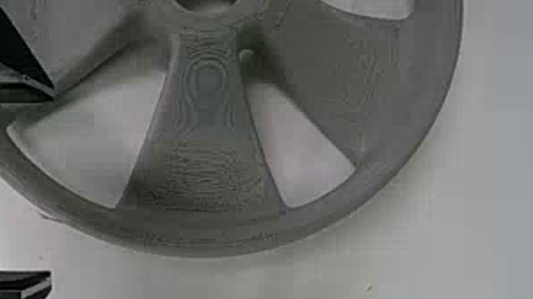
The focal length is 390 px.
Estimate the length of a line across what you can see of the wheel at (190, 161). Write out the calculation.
Real size ≈ 12.7 cm
Edges: (190, 9), (190, 255)
Size in pixels = 255 − 9 = 246 px
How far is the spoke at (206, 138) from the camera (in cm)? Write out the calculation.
Real size ≈ 9.5 cm
Edges: (201, 211), (214, 35)
Size in pixels = √((214 − 201)² + (211 − 35)²) = 176 px
Distance from the camera = focal length × real size / size in pixels = 390 × 9.5 / 176 = 21.1 cm
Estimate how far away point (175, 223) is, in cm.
19.8
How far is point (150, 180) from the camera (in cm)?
21.5
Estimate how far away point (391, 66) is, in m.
0.226
